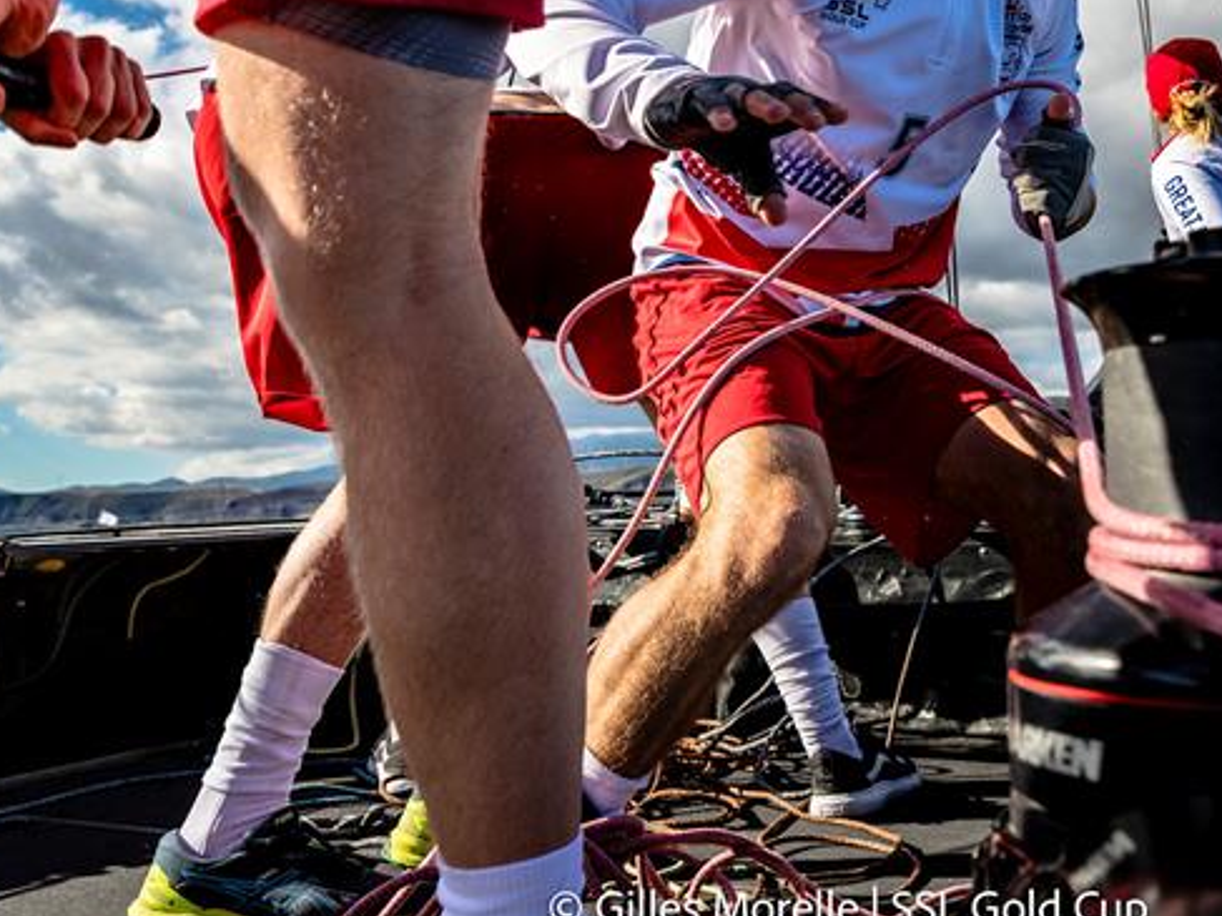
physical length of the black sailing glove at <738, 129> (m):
0.16
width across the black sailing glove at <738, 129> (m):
0.08
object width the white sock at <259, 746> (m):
0.08
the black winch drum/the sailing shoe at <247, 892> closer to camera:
black winch drum
